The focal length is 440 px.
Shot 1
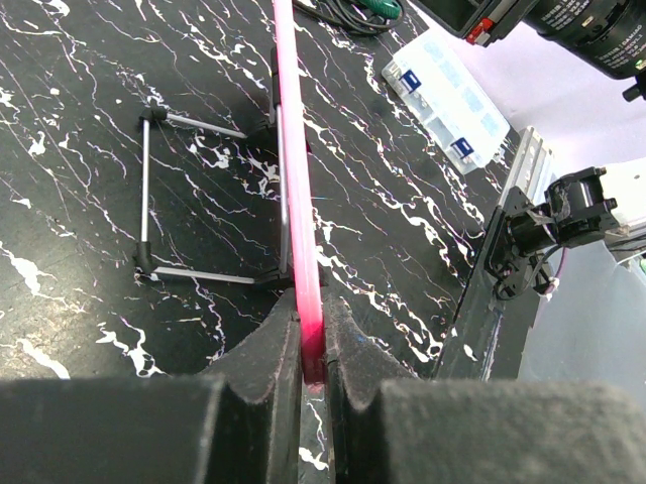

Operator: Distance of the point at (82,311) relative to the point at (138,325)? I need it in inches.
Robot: around 1.6 in
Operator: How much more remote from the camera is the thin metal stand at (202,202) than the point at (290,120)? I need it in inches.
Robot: around 10.2 in
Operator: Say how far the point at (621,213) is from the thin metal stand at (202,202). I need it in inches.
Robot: around 19.1 in
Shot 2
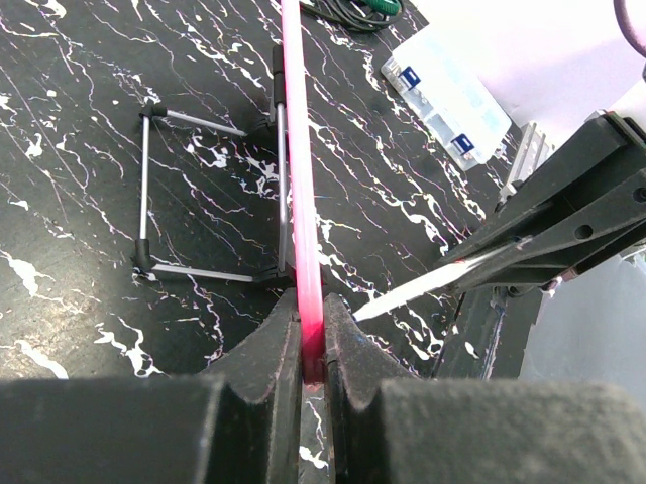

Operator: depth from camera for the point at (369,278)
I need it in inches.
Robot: around 18.6 in
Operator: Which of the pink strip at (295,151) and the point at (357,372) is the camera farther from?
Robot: the pink strip at (295,151)
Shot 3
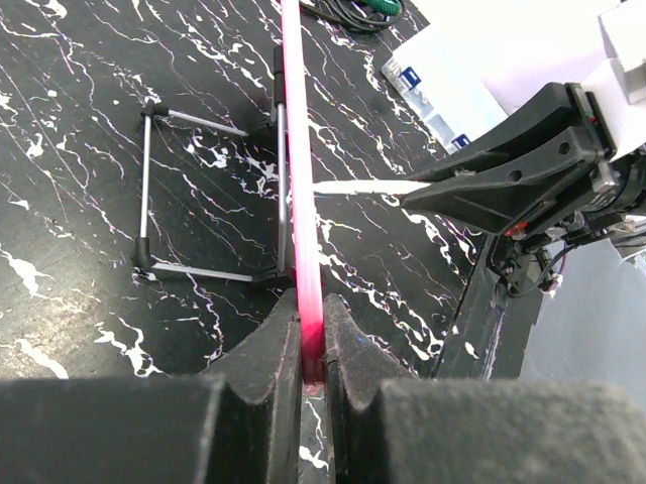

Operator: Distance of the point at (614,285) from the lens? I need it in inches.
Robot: around 31.2 in
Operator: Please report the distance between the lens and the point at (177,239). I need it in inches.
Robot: around 14.5 in
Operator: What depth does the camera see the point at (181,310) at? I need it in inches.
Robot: around 13.8 in
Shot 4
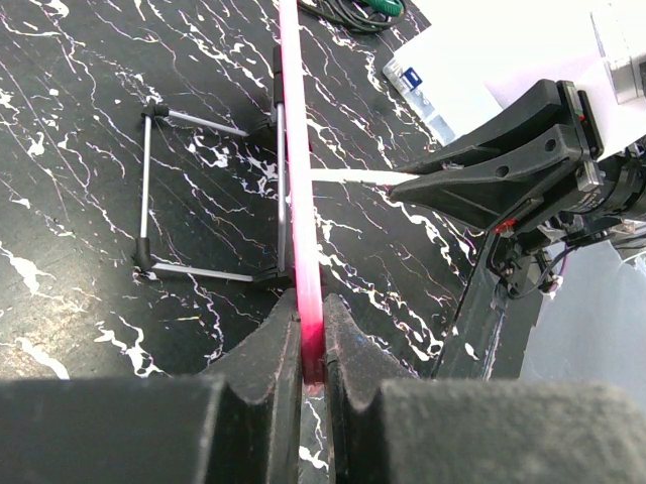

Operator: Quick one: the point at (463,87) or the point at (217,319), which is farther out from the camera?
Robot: the point at (463,87)
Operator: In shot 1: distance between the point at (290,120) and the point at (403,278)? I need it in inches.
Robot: around 15.4 in
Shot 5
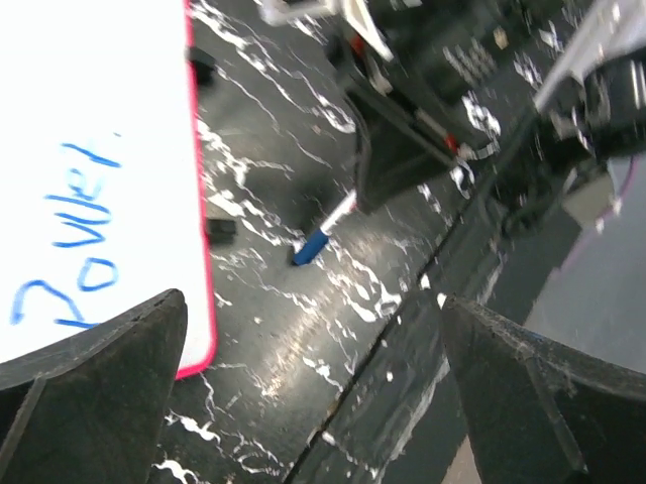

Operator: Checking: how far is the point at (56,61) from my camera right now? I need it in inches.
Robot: around 9.2 in
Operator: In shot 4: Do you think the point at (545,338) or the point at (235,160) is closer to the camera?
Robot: the point at (235,160)
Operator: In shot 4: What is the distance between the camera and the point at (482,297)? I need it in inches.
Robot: around 22.4 in
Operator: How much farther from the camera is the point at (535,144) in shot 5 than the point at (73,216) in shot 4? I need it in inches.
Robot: 5.6 in
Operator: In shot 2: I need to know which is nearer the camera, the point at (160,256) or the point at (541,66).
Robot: the point at (160,256)
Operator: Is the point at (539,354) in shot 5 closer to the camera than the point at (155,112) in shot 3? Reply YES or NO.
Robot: YES
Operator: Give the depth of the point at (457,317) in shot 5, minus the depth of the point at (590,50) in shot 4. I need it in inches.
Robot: -22.5 in
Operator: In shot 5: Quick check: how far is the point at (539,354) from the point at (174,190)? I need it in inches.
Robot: around 11.2 in
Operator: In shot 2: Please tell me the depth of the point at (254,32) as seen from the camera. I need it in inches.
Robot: around 19.9 in
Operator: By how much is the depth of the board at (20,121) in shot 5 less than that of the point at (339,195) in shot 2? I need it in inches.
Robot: 11.0 in
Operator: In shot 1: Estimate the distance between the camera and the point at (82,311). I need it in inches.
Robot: around 12.1 in
